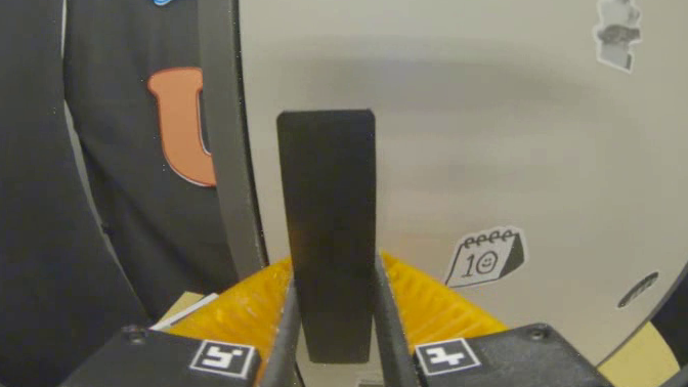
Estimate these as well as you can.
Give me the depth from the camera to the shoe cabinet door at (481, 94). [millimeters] 124 mm
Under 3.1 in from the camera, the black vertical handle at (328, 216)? no
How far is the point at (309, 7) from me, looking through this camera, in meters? 0.111 m
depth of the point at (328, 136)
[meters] 0.102 m
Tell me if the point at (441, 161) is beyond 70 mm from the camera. yes
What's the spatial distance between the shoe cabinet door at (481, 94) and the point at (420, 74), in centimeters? 2.8 cm
